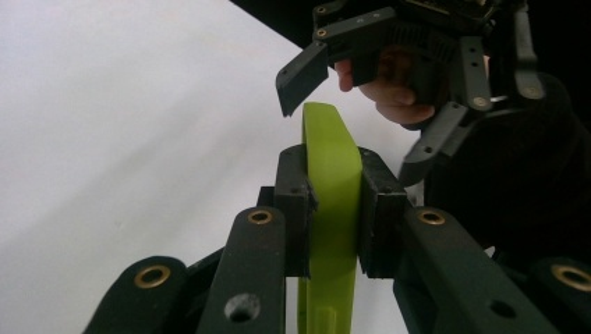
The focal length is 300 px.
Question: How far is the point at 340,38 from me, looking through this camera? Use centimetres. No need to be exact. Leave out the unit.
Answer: 17

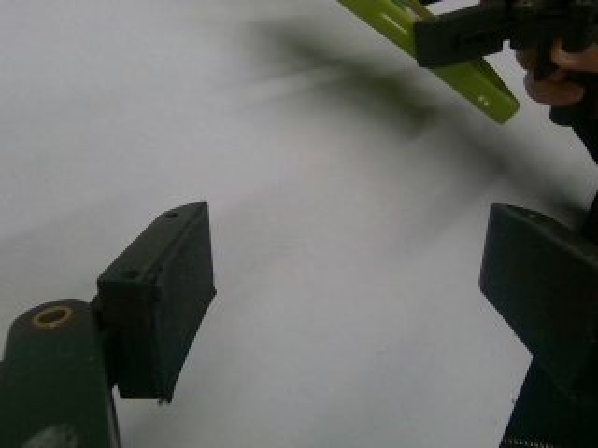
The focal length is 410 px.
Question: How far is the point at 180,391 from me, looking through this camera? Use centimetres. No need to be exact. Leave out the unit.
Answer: 14

